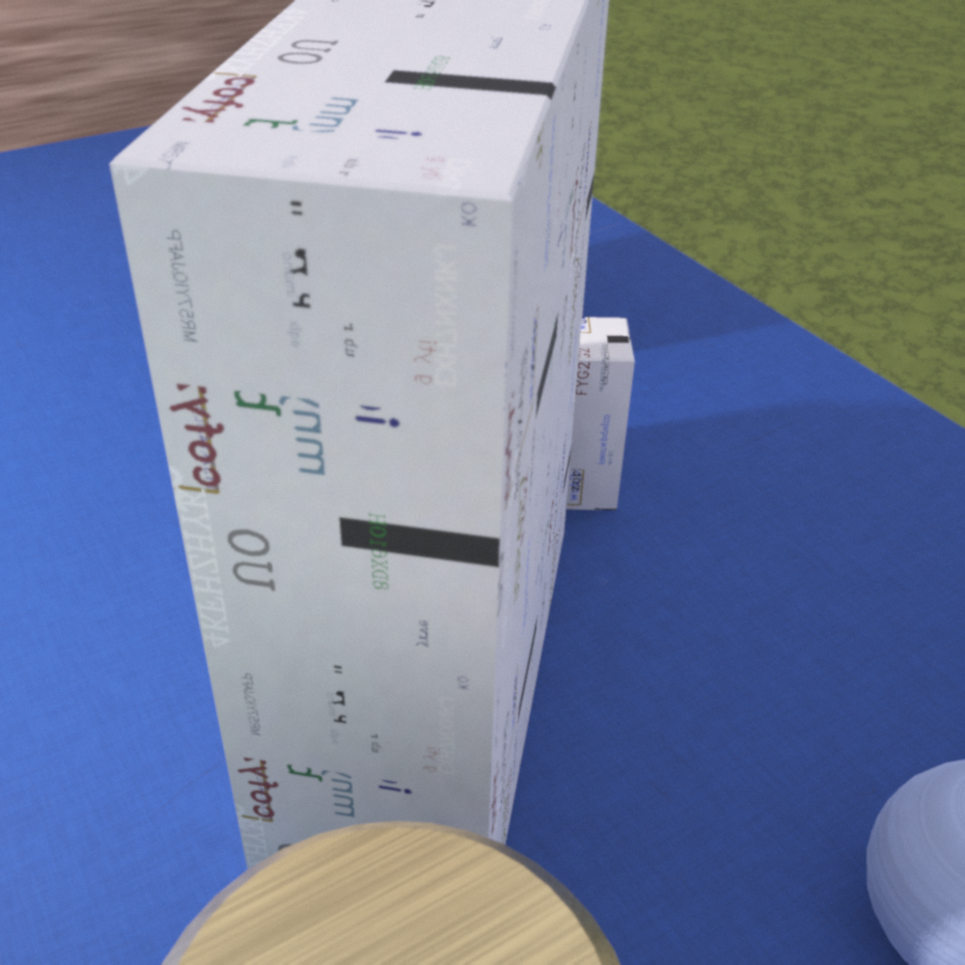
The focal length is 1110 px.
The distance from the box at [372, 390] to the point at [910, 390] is 178.2 centimeters.
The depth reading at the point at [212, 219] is 16.7 centimeters.
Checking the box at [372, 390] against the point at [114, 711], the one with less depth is the box at [372, 390].
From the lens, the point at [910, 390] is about 180.8 centimeters away.
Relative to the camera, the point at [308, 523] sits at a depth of 20.2 centimeters.
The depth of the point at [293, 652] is 22.4 centimeters.
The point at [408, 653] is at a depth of 21.8 centimeters.
